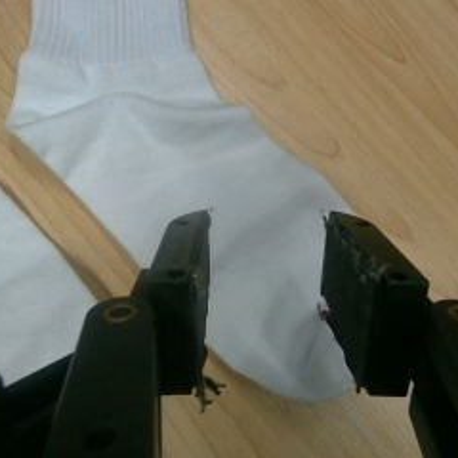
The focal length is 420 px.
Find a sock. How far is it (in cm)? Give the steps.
Pixel: (161, 153)
Edge pixels: (130, 250), (261, 130)
Size in pixels = sqrt((261 - 130)^2 + (250 - 130)^2) = 178 px
Real size ≈ 8.0 cm
Distance from the camera = focal length * real size / size in pixels = 420 * 8.0 / 178 = 18.9 cm
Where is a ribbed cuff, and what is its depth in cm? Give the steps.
Pixel: (90, 33)
Edge pixels: (33, 32), (187, 32)
Size in pixels = 187 - 33 = 154 px
Real size ≈ 7.1 cm
Distance from the camera = focal length * real size / size in pixels = 420 * 7.1 / 154 = 19.4 cm
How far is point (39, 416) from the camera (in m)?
0.062
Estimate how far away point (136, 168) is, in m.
0.180
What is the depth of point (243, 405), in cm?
16.3
